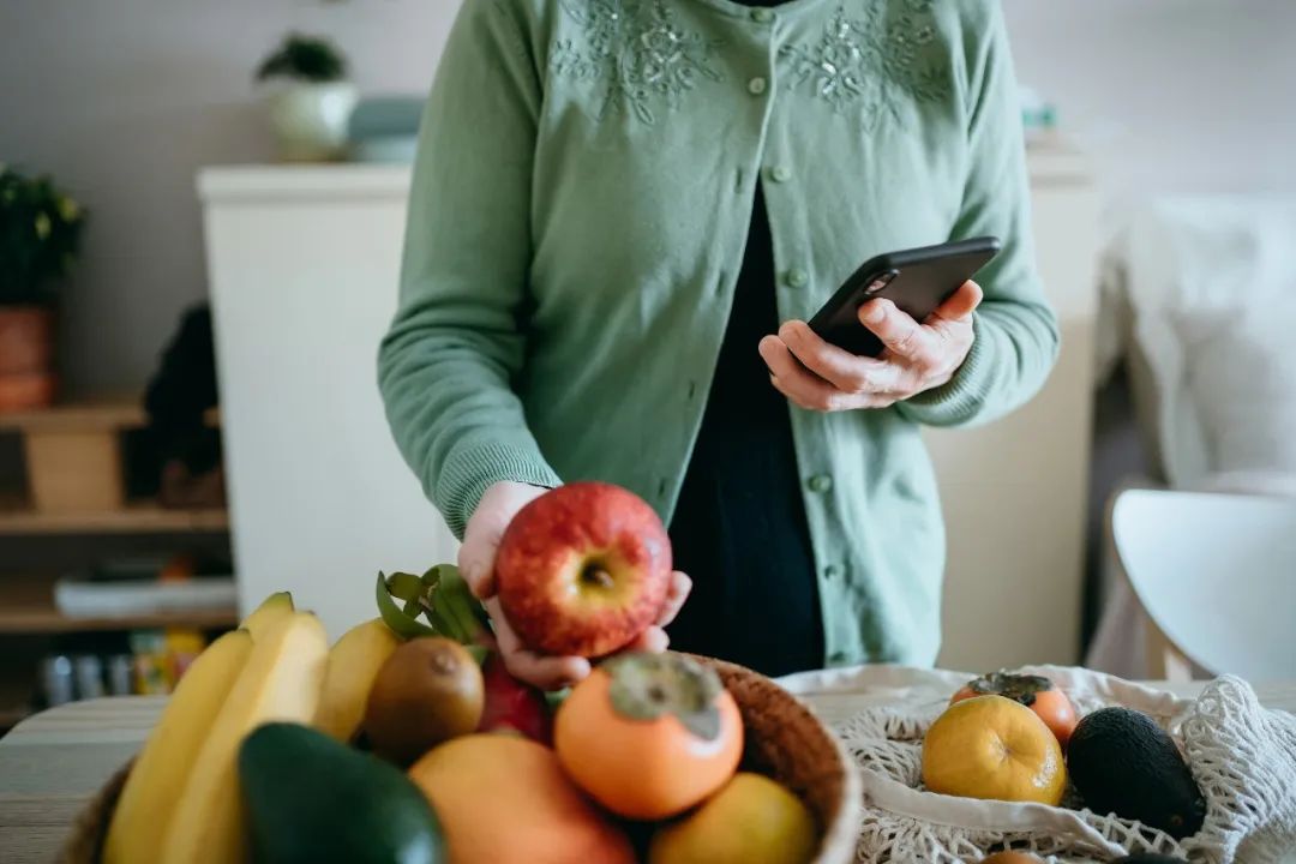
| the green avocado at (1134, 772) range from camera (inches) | 35.0 |
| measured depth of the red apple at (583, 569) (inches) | 32.7 |
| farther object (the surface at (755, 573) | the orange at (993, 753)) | surface at (755, 573) |
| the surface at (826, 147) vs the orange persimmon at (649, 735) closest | orange persimmon at (649, 735) |
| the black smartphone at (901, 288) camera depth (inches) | 39.7 |
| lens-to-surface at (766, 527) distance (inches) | 47.1 |
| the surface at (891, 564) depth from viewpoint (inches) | 48.8 |
